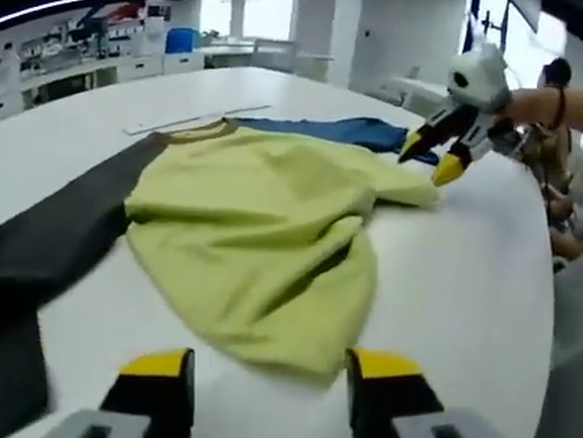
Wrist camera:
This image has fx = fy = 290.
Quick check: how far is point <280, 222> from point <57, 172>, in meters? 0.297
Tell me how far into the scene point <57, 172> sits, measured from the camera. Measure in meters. 0.272
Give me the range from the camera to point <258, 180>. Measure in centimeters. 28.9
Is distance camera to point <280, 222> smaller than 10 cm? no
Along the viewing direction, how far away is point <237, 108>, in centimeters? 52.4
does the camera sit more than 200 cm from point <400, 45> yes
